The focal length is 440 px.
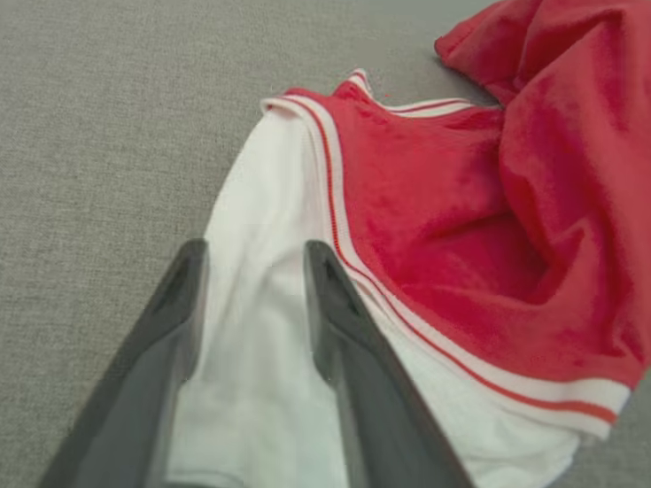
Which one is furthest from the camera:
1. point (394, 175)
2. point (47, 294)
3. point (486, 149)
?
point (486, 149)

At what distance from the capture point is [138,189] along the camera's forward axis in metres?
0.165

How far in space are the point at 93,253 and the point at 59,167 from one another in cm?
4.6

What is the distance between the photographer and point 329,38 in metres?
0.294

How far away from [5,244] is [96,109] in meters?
0.082

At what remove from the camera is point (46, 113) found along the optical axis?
6.84 inches

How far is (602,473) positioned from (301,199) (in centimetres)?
14.6

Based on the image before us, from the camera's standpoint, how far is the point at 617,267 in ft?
0.472

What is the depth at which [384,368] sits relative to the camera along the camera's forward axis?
78 millimetres

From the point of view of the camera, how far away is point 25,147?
159 mm

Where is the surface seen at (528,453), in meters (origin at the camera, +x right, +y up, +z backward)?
(0.052, -0.055, -0.122)

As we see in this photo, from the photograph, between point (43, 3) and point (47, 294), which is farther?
point (43, 3)

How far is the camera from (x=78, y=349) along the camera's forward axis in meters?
0.126

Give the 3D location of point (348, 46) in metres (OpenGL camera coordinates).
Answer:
(0.016, 0.135, -0.294)

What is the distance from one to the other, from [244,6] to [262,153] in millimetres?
206

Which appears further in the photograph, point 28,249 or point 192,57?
point 192,57

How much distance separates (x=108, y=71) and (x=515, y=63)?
0.750 ft

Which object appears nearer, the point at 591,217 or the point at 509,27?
the point at 591,217

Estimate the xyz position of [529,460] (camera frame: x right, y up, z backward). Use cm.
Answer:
(5.3, -5.7, -12.3)

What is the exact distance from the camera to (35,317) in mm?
126

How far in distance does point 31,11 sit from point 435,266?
10.47 inches

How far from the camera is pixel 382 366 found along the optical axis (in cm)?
7.8

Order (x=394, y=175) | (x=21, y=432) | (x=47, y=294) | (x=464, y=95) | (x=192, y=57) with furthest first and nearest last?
(x=464, y=95) → (x=192, y=57) → (x=394, y=175) → (x=47, y=294) → (x=21, y=432)
